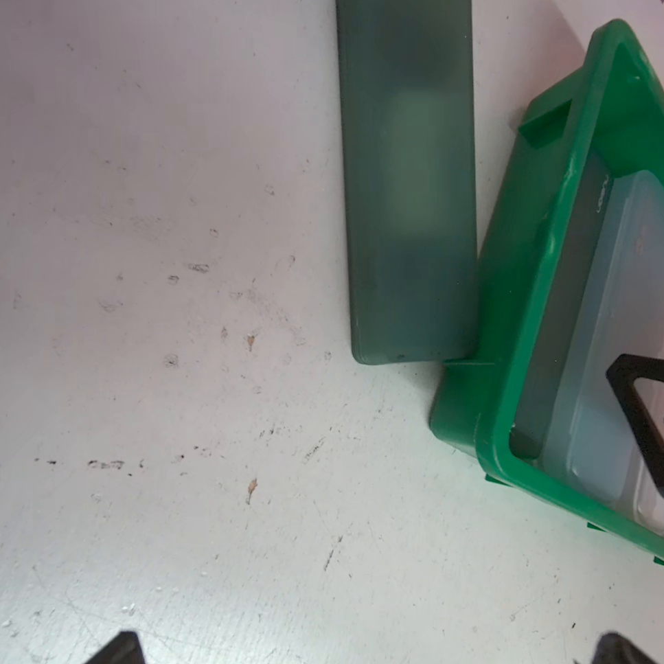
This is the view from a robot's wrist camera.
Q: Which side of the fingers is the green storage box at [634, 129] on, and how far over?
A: About 7 in right.
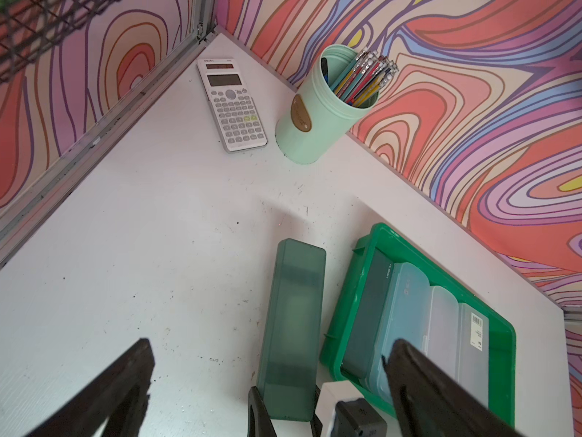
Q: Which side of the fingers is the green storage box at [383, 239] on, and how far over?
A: About 8 in right.
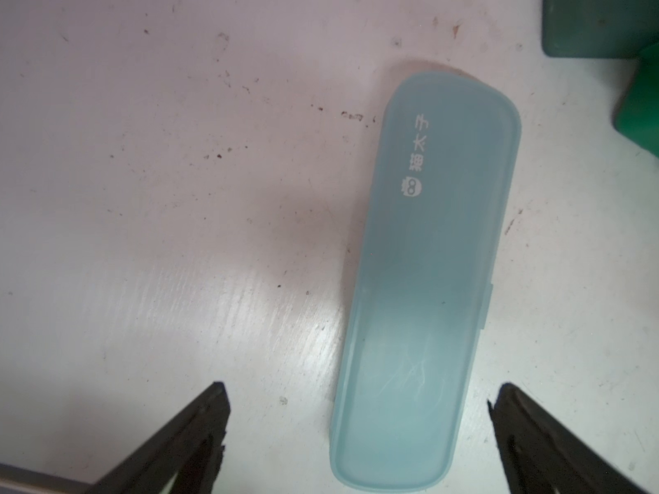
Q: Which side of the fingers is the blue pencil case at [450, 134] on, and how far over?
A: About 2 in right.
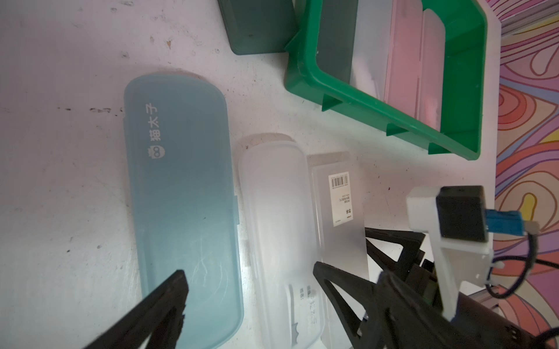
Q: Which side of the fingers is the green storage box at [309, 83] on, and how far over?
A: About 1 in right.
